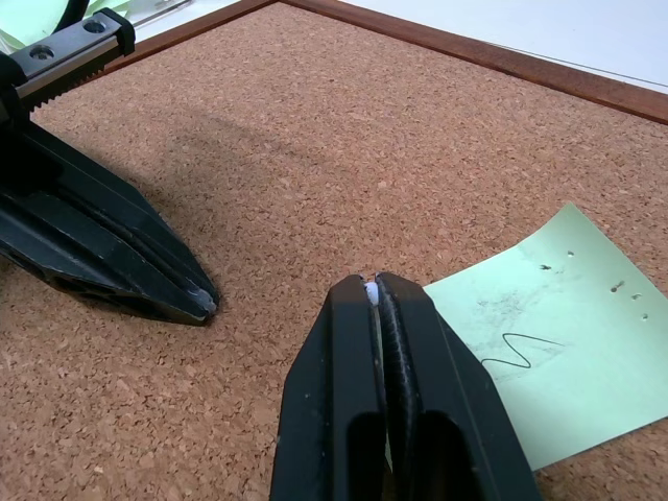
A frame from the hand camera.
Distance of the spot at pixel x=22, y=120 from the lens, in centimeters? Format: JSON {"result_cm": 11.3}
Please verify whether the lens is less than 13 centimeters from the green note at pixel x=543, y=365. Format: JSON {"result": true}
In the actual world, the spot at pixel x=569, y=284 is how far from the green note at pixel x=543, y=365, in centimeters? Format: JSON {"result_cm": 2.8}
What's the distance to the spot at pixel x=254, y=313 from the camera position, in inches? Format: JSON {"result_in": 4.6}
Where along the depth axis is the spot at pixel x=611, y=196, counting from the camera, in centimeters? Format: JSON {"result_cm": 13.4}
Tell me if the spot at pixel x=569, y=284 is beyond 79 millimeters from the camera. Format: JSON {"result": true}
